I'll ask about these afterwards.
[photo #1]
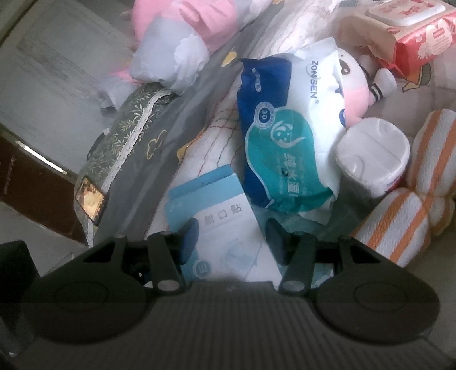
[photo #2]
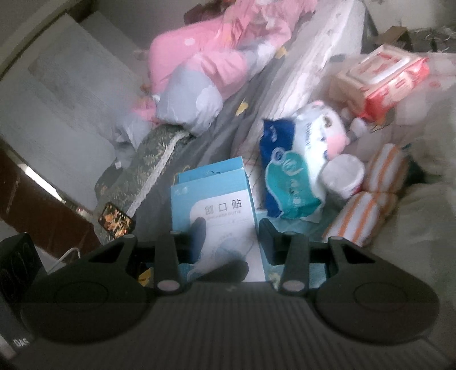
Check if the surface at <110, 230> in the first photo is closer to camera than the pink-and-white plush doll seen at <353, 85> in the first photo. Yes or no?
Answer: No
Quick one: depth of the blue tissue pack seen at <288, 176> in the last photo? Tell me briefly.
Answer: About 25.5 centimetres from the camera.
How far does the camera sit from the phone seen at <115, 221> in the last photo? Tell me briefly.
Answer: About 52.0 centimetres from the camera.
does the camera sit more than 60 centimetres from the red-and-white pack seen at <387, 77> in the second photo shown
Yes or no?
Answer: No
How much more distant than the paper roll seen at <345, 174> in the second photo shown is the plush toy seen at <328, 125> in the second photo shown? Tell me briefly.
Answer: Something like 5.9 centimetres.
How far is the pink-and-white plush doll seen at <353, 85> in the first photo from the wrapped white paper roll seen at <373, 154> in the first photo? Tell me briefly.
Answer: Estimated: 8.0 centimetres.
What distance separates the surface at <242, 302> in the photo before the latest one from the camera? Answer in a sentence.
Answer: I'd say 5.0 centimetres.
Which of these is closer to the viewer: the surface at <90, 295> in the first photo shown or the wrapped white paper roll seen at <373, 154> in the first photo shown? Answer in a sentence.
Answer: The surface at <90, 295> in the first photo shown is closer to the camera.
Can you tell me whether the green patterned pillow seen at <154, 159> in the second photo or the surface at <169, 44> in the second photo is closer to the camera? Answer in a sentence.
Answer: I'd say the green patterned pillow seen at <154, 159> in the second photo.
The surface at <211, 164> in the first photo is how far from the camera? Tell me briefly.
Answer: Somewhere near 21.5 centimetres.
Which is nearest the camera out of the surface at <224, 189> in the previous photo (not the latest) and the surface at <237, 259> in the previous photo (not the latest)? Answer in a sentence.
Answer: The surface at <237, 259> in the previous photo (not the latest) is nearer the lens.
